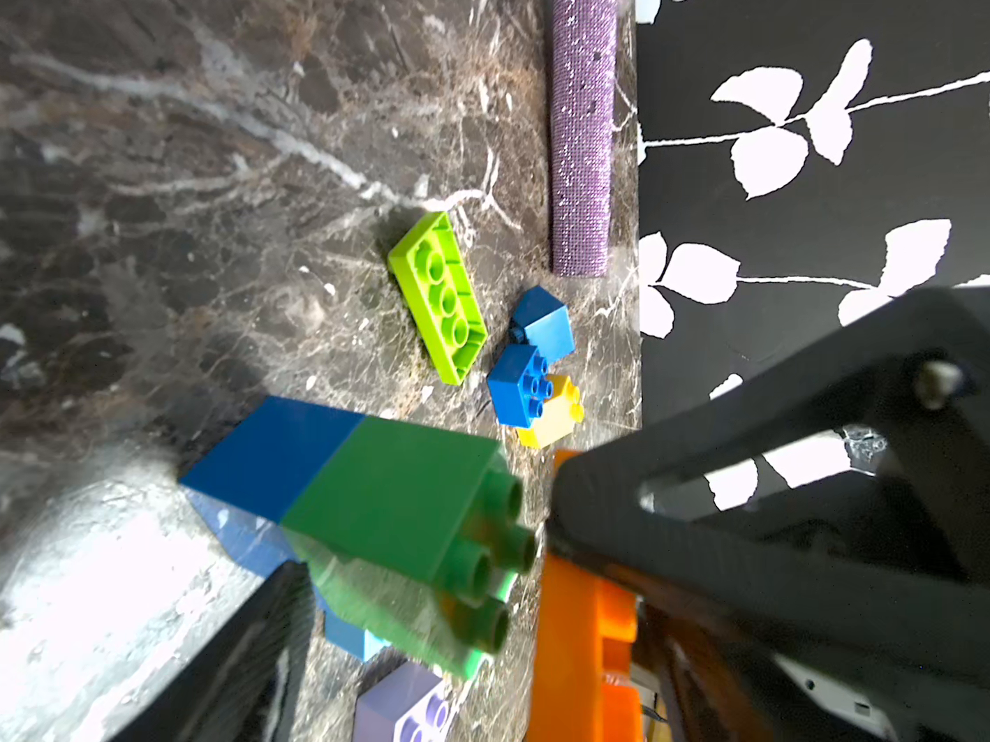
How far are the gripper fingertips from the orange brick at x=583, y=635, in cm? 3.0
